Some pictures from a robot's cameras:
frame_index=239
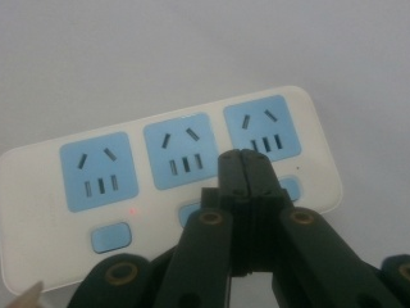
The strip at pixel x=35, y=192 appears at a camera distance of 5.3 inches.
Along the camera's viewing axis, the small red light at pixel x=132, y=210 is 5.3 inches out.
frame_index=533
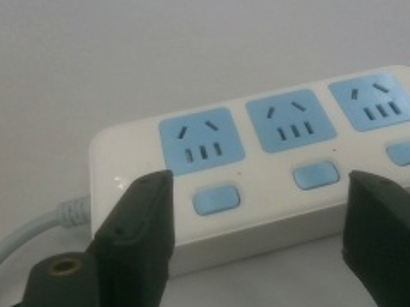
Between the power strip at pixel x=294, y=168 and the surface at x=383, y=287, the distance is 3.1 inches.
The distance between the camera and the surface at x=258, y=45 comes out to 10.0 inches.
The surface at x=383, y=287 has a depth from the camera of 3.0 inches.
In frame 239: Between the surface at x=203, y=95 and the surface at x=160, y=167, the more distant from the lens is the surface at x=203, y=95.
